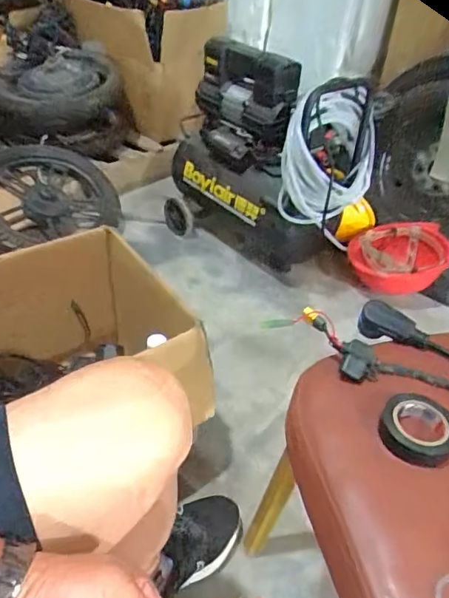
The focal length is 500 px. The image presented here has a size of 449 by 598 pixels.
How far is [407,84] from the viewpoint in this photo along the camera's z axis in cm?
131.0

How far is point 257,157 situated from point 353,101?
0.247 meters

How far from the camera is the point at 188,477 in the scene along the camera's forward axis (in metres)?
0.853

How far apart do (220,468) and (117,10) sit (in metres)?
1.257

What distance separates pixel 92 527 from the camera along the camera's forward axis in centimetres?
36.2

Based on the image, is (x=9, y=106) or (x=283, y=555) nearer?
(x=283, y=555)

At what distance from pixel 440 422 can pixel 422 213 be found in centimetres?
107.2

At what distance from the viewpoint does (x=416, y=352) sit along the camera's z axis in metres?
0.478

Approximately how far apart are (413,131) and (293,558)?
1.087 m

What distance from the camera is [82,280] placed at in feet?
2.864

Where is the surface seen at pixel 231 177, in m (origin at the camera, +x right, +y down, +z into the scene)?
(0.017, -0.313, 1.286)

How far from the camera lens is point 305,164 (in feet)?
3.381

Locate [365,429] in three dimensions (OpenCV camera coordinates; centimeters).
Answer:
(11.5, 10.7, 40.8)

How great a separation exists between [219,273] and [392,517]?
92.2 centimetres

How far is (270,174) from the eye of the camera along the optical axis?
1.190 meters

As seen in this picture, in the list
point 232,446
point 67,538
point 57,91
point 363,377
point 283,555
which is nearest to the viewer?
point 67,538

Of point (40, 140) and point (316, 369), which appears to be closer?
point (316, 369)

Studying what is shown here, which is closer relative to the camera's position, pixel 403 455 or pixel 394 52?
pixel 403 455

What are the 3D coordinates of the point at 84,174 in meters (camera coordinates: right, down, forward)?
(-0.403, -0.361, 1.438)

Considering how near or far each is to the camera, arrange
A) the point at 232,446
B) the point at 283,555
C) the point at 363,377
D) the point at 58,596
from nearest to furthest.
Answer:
1. the point at 58,596
2. the point at 363,377
3. the point at 283,555
4. the point at 232,446

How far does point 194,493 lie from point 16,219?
33.74 inches

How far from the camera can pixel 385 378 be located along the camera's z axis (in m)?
0.448

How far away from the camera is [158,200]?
56.53 inches
